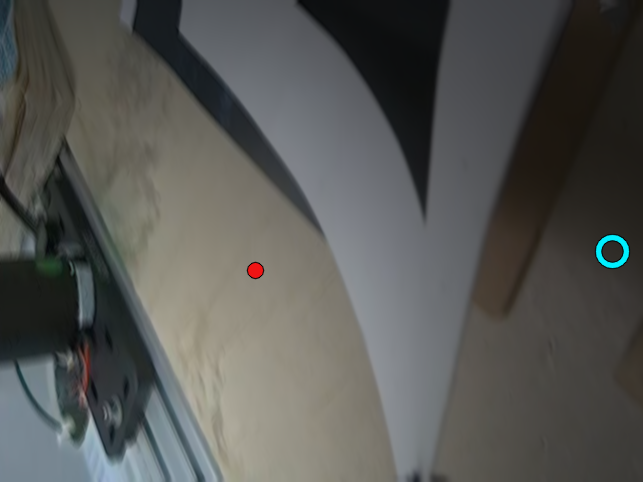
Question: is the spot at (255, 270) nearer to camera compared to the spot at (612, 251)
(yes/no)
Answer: no

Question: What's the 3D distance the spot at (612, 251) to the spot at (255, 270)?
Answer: approximately 17.4 cm

